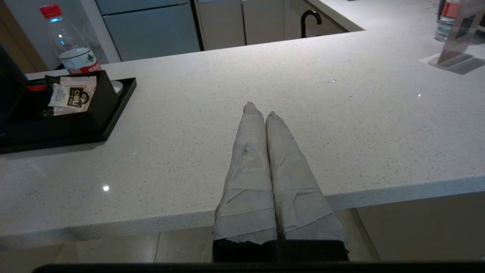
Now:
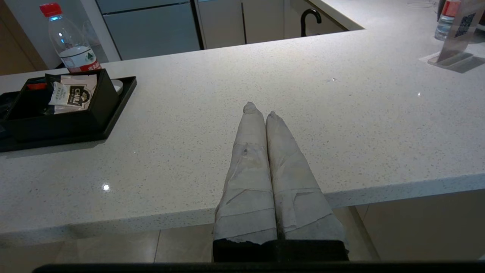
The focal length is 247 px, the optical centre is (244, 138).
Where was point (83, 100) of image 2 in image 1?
[83, 101]
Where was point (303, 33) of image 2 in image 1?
[303, 34]
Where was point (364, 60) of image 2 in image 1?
[364, 62]
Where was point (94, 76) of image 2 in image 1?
[94, 77]
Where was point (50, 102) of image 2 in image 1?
[50, 104]
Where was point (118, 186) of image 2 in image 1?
[118, 188]
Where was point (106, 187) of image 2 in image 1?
[105, 189]
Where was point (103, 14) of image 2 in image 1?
[103, 15]
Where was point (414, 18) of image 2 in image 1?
[414, 19]
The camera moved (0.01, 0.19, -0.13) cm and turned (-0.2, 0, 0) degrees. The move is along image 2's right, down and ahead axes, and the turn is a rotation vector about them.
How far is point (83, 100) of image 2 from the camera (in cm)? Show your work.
Same point in image 1: (83, 101)
Lens distortion: small
Without the rotation = (83, 101) rotated by (0.2, 0, 0) degrees = (83, 100)
Shift in x = 83 - 83 = 0 px, too small to triangulate
Estimated depth ≈ 47.2 cm
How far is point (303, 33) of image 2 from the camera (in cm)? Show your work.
Same point in image 1: (303, 34)
Lens distortion: small
Without the rotation = (303, 34) rotated by (0.2, 0, 0) degrees = (303, 33)
Shift in x = 303 - 303 = 0 px, too small to triangulate
Estimated depth ≈ 112.9 cm
